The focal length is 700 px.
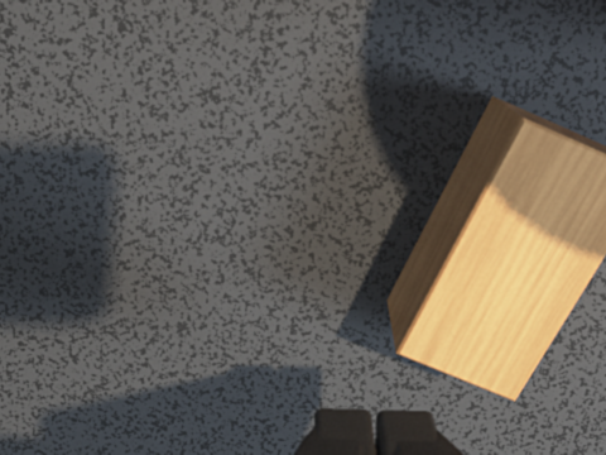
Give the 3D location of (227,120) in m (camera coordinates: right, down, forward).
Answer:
(-0.017, -0.023, 0.154)

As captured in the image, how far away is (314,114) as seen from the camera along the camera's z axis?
0.502ft

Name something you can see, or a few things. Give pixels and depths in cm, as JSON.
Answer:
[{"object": "block", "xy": [510, 248], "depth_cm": 13.3}]

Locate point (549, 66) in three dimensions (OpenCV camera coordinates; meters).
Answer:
(0.052, -0.034, 0.148)

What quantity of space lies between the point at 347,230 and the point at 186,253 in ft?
0.126

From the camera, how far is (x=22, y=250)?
16.7 cm

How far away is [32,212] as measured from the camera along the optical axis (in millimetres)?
163

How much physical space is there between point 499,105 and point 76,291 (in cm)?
10.6

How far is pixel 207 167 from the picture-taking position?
15.8 cm

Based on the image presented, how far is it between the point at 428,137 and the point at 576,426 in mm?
83

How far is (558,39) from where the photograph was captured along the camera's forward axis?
146mm

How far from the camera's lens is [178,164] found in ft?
0.519

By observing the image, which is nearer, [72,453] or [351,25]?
[351,25]

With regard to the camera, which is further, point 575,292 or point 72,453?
point 72,453

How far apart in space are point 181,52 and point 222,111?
15mm

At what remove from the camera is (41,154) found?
0.521ft

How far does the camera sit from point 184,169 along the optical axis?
0.520 feet
